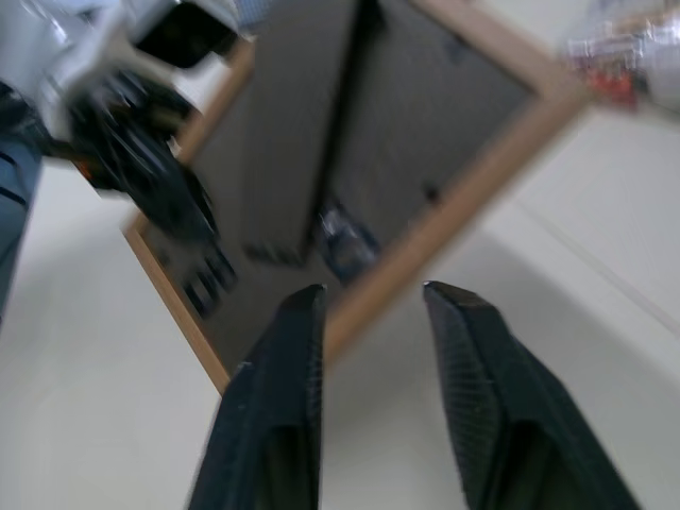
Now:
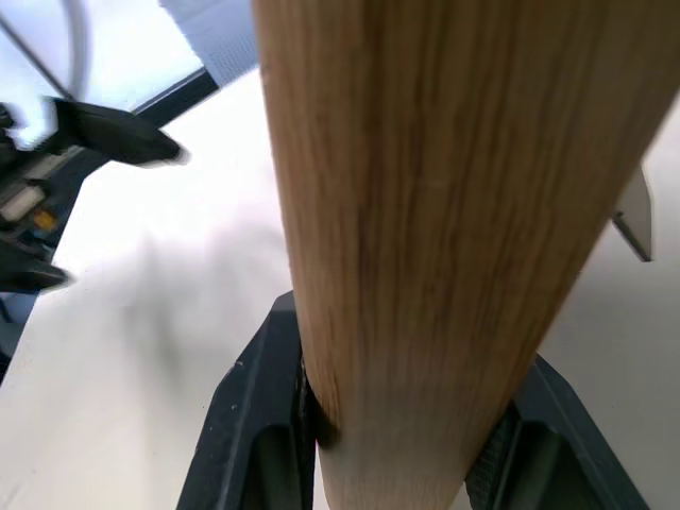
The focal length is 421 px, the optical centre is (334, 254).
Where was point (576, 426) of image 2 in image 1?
on the gripper
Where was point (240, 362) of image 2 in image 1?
on the gripper
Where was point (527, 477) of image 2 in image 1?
on the gripper
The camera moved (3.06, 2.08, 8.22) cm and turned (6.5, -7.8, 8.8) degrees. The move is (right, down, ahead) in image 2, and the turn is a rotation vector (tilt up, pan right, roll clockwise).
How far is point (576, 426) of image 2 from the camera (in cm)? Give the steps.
Same point in image 1: it moves with the camera, so can't triangulate
Estimated depth ≈ 5.8 cm
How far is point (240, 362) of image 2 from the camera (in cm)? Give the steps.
Same point in image 1: it moves with the camera, so can't triangulate
Estimated depth ≈ 6.6 cm
